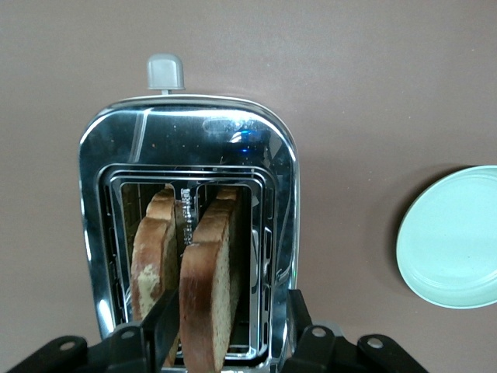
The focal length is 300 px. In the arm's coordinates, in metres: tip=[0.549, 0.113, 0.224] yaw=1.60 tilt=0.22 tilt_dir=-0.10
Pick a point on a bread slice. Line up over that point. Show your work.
Bread slice: pixel (210, 275)
Going straight down, the gripper lands at: (238, 251)
Offset right in the picture ≈ -0.013 m
Offset up in the picture ≈ 0.012 m (as if seen from straight overhead; perspective puts the point's pixel below the landing spot)
Picture right, in the arm's axes = (cos(yaw), sin(yaw)) = (cos(1.60), sin(1.60)) = (-0.029, 1.000)
Picture up, in the arm's axes = (-sin(yaw), cos(yaw)) = (-1.000, -0.029)
Move = offset right · picture right + offset up · picture up = -0.013 · (-0.029, 1.000) + 0.012 · (-1.000, -0.029) = (-0.012, -0.013) m
New position = tip + move = (0.549, 0.113) + (-0.012, -0.013) = (0.537, 0.100) m
Length of the move = √((-0.012)² + (-0.013)²) = 0.018 m
Lined up already (within 0.02 m)? 0.018 < 0.02, so yes
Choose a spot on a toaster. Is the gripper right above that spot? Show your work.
Toaster: pixel (196, 144)
Going straight down, the gripper lands at: (238, 251)
Offset right in the picture ≈ -0.024 m
Offset up in the picture ≈ 0.081 m
Picture right, in the arm's axes = (cos(yaw), sin(yaw)) = (cos(1.60), sin(1.60)) = (-0.029, 1.000)
Picture up, in the arm's axes = (-sin(yaw), cos(yaw)) = (-1.000, -0.029)
Move = offset right · picture right + offset up · picture up = -0.024 · (-0.029, 1.000) + 0.081 · (-1.000, -0.029) = (-0.080, -0.026) m
New position = tip + move = (0.549, 0.113) + (-0.080, -0.026) = (0.469, 0.087) m
Length of the move = √((-0.080)² + (-0.026)²) = 0.084 m
Lined up (within 0.02 m)? 0.084 ≥ 0.02, so no
